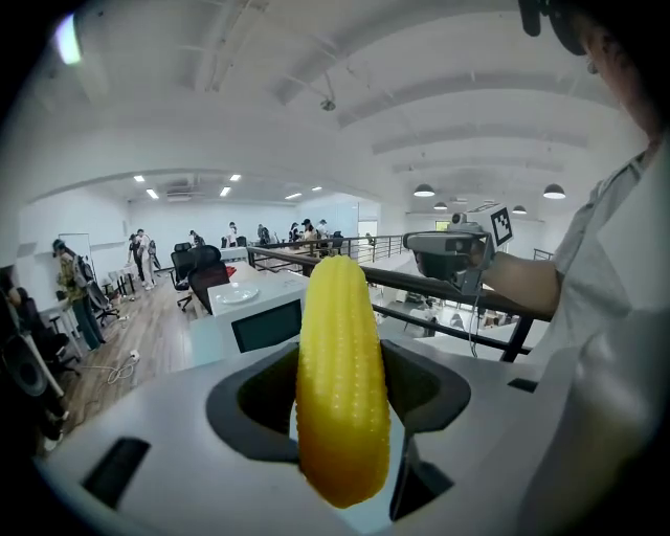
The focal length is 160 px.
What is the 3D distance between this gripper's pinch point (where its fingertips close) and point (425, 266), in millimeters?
199

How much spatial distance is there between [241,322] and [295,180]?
9.288ft

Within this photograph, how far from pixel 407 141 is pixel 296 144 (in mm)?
2899

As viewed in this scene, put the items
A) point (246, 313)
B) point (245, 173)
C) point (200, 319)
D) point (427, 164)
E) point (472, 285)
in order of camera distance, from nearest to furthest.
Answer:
1. point (472, 285)
2. point (246, 313)
3. point (200, 319)
4. point (245, 173)
5. point (427, 164)

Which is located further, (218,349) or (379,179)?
(379,179)

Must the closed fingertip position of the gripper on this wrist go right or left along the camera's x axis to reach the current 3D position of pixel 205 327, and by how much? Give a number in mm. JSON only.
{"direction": "left", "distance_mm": 728}

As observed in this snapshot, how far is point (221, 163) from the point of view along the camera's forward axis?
165.3 cm

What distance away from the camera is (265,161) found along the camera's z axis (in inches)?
83.81

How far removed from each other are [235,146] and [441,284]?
9.353 ft

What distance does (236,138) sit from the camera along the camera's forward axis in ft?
5.506

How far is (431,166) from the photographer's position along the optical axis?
4180mm

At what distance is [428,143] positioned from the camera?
3128 mm

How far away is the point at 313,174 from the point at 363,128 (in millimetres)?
1791

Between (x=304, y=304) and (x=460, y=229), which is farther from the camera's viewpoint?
(x=304, y=304)

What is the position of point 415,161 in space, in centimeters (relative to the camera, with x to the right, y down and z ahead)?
(245.4, -327.9, 411.0)

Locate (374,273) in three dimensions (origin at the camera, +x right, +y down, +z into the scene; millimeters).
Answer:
(206, 39, 848)

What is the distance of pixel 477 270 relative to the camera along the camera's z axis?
0.664 ft

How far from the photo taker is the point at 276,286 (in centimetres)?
63.6

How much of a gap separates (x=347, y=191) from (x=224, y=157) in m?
2.865

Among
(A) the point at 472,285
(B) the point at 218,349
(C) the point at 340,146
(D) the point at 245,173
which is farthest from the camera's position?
(C) the point at 340,146

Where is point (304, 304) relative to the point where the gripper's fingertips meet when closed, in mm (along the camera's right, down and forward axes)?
(-139, 100, 517)

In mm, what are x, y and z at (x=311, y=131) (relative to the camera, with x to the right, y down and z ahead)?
(-498, -2708, 2575)

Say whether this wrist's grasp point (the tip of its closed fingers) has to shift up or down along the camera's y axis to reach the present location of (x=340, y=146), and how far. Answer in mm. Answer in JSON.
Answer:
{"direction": "up", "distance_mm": 2930}

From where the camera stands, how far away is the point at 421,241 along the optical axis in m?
0.211

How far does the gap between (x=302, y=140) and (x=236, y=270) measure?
102.33 inches

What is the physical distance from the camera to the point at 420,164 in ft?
13.848
